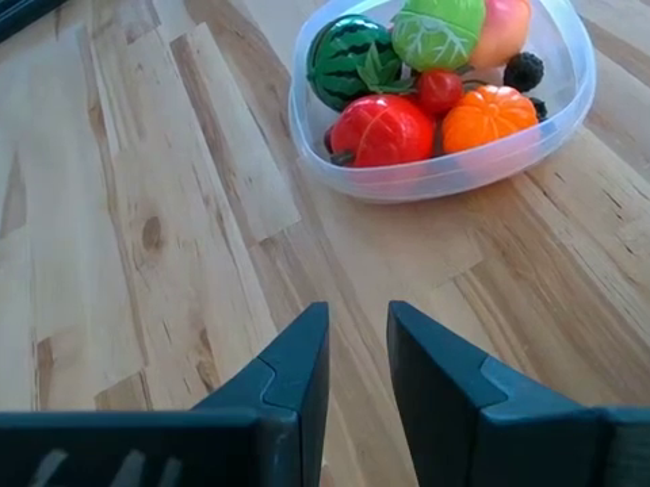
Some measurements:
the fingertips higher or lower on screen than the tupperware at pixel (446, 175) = lower
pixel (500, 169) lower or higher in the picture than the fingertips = higher
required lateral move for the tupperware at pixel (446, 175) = right
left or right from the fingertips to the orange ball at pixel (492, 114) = right
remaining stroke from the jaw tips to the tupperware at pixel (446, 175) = 148 mm
